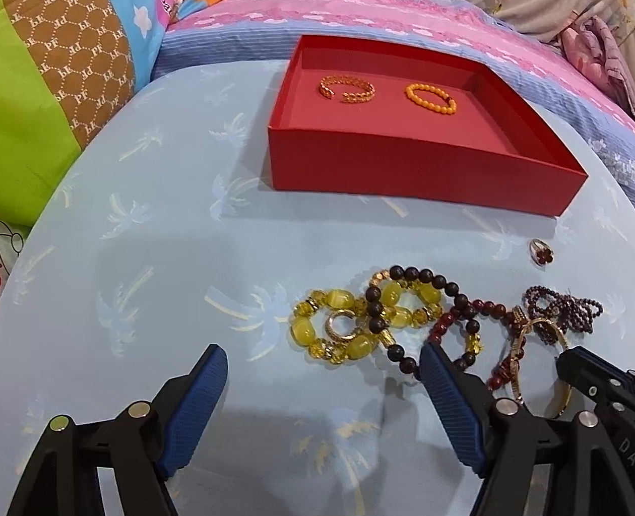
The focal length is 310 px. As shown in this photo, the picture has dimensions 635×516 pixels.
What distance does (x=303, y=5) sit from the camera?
1.607ft

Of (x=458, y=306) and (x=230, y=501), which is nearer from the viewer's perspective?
(x=230, y=501)

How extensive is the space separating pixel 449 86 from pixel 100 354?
455 millimetres

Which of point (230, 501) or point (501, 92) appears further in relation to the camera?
point (501, 92)

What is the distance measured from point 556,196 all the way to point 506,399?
0.653 ft

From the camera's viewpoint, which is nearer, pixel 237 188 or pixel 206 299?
pixel 206 299

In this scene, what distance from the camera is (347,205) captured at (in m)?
0.20

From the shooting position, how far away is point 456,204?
206 mm

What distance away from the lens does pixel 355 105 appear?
0.28 metres

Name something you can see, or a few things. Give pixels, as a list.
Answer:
- yellow bead bracelet (321, 325)

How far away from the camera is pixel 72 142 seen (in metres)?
0.23

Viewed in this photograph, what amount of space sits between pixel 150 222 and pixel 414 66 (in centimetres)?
34.8

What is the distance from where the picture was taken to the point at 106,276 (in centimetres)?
16.0

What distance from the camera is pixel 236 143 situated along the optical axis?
0.24 metres

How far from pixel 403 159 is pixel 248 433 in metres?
0.17

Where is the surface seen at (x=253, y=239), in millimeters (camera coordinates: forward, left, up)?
(181, 38, 11)

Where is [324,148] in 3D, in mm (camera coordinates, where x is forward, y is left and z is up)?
(174, -4, 64)

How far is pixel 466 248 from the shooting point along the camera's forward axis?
184 mm
